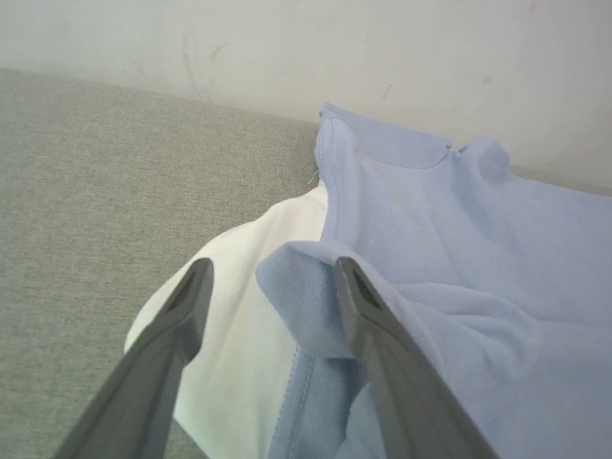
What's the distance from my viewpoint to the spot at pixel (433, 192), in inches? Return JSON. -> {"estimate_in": 10.9}
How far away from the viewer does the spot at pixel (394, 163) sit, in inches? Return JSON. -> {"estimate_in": 11.5}
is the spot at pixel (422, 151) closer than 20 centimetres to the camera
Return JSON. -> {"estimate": false}
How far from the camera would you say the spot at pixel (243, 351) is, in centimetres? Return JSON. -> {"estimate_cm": 14.3}
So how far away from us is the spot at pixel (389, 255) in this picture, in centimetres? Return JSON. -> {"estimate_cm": 19.4}
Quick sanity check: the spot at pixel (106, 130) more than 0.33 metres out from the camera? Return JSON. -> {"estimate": false}
